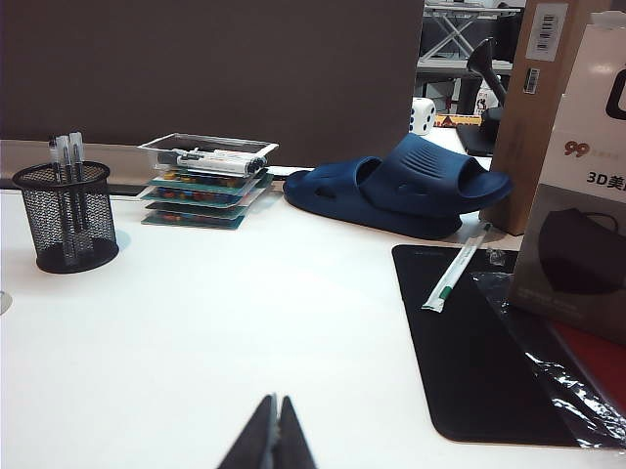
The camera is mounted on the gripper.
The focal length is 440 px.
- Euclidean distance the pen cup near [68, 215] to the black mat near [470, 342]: 41.0cm
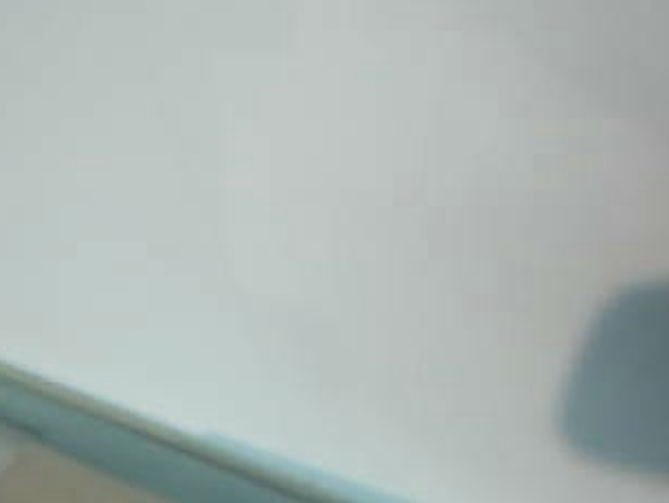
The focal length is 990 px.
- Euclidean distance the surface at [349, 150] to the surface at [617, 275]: 5.1cm
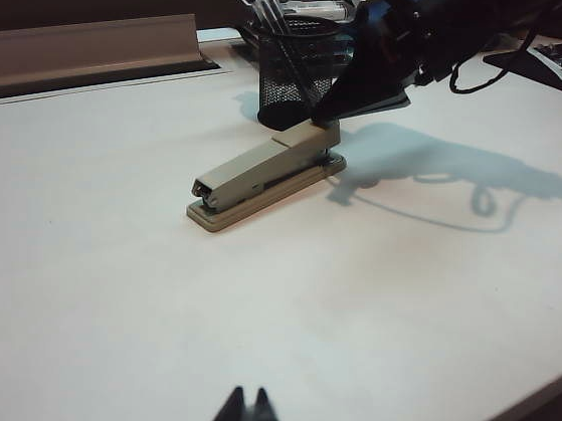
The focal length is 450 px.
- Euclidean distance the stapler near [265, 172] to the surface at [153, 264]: 11.6cm
